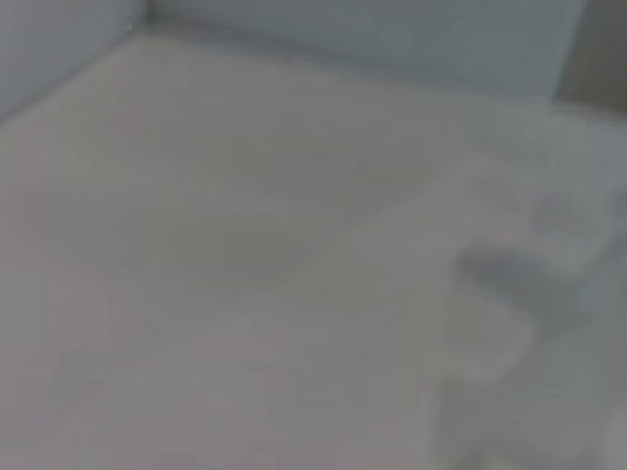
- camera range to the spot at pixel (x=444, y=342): 18.1 inches
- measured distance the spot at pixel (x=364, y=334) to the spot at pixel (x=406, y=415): 2.6 inches
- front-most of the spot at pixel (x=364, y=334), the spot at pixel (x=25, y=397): the spot at pixel (x=25, y=397)
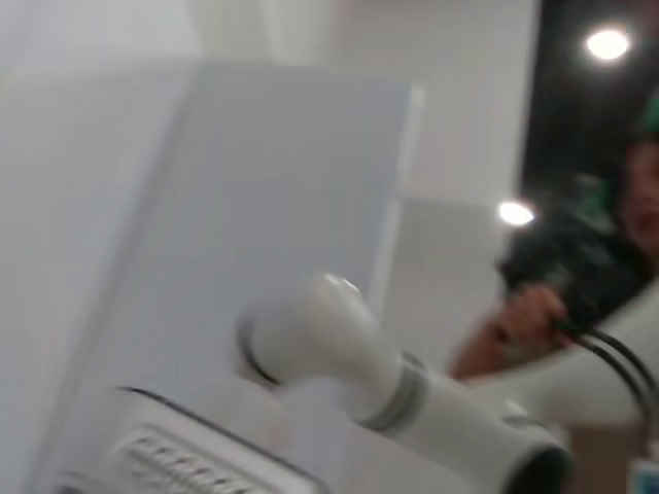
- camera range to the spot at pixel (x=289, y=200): 37.8 inches
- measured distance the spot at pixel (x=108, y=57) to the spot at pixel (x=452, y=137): 66.3 inches
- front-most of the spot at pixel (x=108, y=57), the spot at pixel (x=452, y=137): the spot at pixel (x=108, y=57)
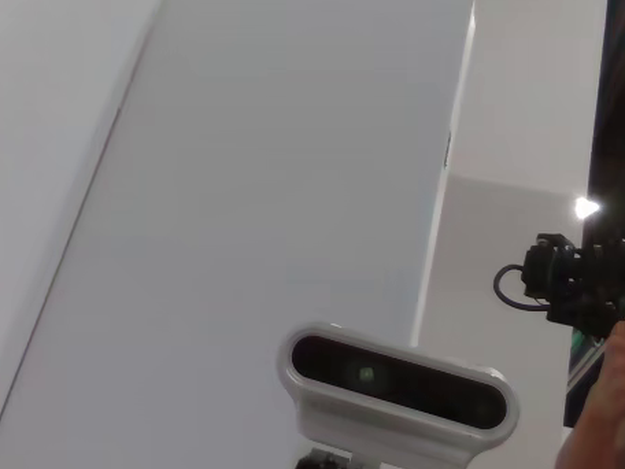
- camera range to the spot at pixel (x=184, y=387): 31.7 inches
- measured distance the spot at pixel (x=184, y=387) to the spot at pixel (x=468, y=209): 57.2 inches
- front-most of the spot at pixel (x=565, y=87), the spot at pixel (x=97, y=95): the spot at pixel (x=97, y=95)
